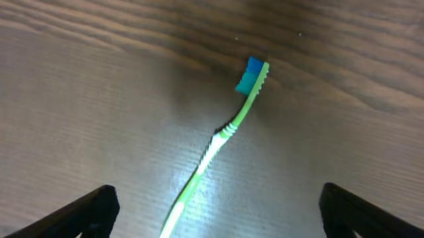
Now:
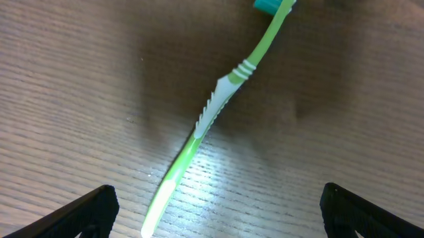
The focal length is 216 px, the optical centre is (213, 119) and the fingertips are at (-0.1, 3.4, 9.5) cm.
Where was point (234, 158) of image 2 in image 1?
[225, 186]
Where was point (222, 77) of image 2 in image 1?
[216, 134]
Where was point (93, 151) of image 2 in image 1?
[124, 182]
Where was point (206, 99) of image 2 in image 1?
[205, 148]
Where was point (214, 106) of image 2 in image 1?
[211, 153]
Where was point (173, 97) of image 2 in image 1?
[184, 146]
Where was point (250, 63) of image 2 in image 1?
[233, 126]
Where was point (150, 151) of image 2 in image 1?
[167, 182]
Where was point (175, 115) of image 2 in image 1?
[185, 158]
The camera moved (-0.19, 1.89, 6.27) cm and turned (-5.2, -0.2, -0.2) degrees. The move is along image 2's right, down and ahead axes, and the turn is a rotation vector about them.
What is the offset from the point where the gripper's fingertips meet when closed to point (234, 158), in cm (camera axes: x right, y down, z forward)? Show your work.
In image 1: (225, 186)
Lens distortion: small
With the camera's turn undone = (225, 186) rotated by (5.2, 0.2, 0.2) degrees = (225, 165)
Disparity in x = 225 - 234 = -9 px, too small to triangulate
Depth by eye ~ 13.4 cm
Right of the camera = (x - centre x) * depth / focal length = (234 - 213) * 13.4 / 216 = 1.3 cm
Down from the camera = (y - centre y) * depth / focal length = (158 - 119) * 13.4 / 216 = 2.4 cm
From the fingertips = (right, down, depth) - fingertips = (1.3, 2.4, 13.4) - (-0.1, 3.4, 9.5) = (1.4, -1.0, 3.9) cm
Between the fingers? no
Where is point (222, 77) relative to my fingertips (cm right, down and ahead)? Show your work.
In image 1: (216, 134)
Lens distortion: small
With the camera's turn undone = (216, 134) rotated by (5.2, 0.2, 0.2) degrees = (217, 114)
Disparity in y = 114 - 77 = 37 px
Pixels from centre = 114 - 119 = -5 px
Depth = (focal length * move down - pixels from centre * move ahead) / disparity = (216 * 1.89 - (-5) * 6.27) / 37 = (408.24 - (-31.35)) / 37 = 439.59 / 37 = 11.9 cm
Right of the camera = (x - centre x) * depth / focal length = (222 - 213) * 11.9 / 216 = 0.5 cm
Down from the camera = (y - centre y) * depth / focal length = (77 - 119) * 11.9 / 216 = -2.3 cm
From the fingertips = (right, down, depth) - fingertips = (0.5, -2.3, 11.9) - (-0.1, 3.4, 9.5) = (0.6, -5.7, 2.4) cm
Between the fingers? no
